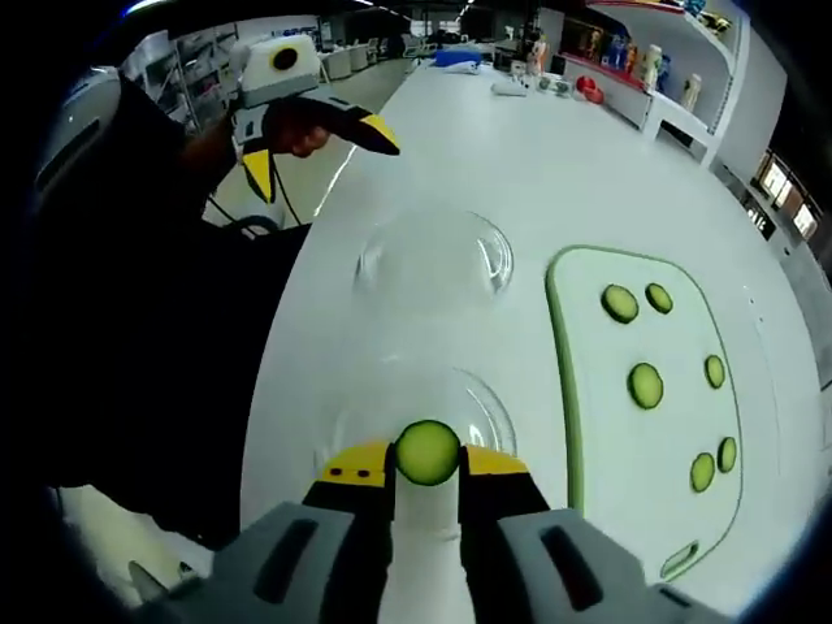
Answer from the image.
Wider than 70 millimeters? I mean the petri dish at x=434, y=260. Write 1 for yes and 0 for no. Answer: 1
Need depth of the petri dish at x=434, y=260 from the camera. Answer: 206 millimeters
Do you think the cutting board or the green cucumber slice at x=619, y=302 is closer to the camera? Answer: the cutting board
